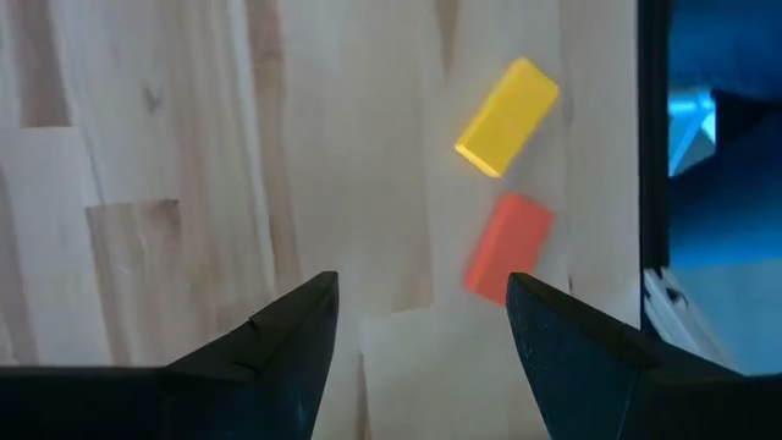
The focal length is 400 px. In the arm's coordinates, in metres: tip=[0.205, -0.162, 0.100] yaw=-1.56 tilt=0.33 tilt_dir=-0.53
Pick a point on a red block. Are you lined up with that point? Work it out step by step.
Red block: at (508, 251)
Where the gripper would land: (377, 244)
Offset right in the picture ≈ 0.076 m
Offset up in the picture ≈ -0.005 m
Picture right, in the arm's axes = (cos(yaw), sin(yaw)) = (cos(-1.56), sin(-1.56)) = (0.011, -1.000)
Picture up, in the arm's axes = (-sin(yaw), cos(yaw)) = (1.000, 0.011)
Move = offset right × picture right + offset up × picture up = 0.076 × (0.011, -1.000) + (-0.005) × (1.000, 0.011) = (-0.004, -0.076) m
New position = tip + move = (0.205, -0.162) + (-0.004, -0.076) = (0.201, -0.238) m
Distance to move = √((-0.004)² + (-0.076)²) = 0.076 m
Lined up (within 0.02 m)? 0.076 ≥ 0.02, so no
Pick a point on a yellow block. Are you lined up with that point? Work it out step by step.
Yellow block: at (517, 104)
Where the gripper would land: (377, 244)
Offset right in the picture ≈ 0.076 m
Offset up in the picture ≈ 0.077 m
Picture right, in the arm's axes = (cos(yaw), sin(yaw)) = (cos(-1.56), sin(-1.56)) = (0.011, -1.000)
Picture up, in the arm's axes = (-sin(yaw), cos(yaw)) = (1.000, 0.011)
Move = offset right × picture right + offset up × picture up = 0.076 × (0.011, -1.000) + 0.077 × (1.000, 0.011) = (0.078, -0.075) m
New position = tip + move = (0.205, -0.162) + (0.078, -0.075) = (0.283, -0.237) m
Distance to move = √(0.078² + (-0.075)²) = 0.108 m
Lined up (within 0.02 m)? 0.108 ≥ 0.02, so no
